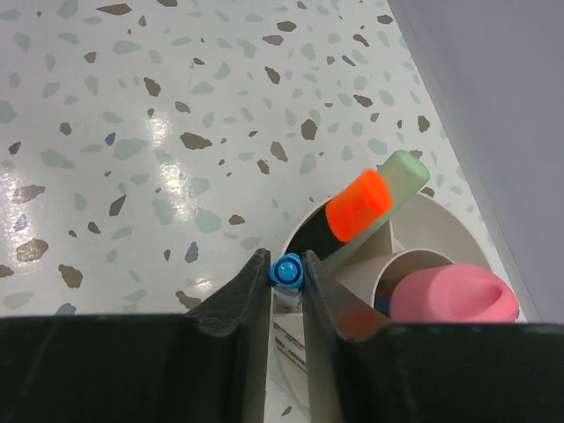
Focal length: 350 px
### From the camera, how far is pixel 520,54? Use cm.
About 31.7 centimetres.

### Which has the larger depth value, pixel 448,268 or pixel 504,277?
Pixel 504,277.

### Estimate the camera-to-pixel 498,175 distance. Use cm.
About 36.5 centimetres.

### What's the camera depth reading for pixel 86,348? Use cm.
About 3.2 centimetres.

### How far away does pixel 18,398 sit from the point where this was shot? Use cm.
About 3.0 centimetres.

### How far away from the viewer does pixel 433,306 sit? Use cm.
About 13.6 centimetres.

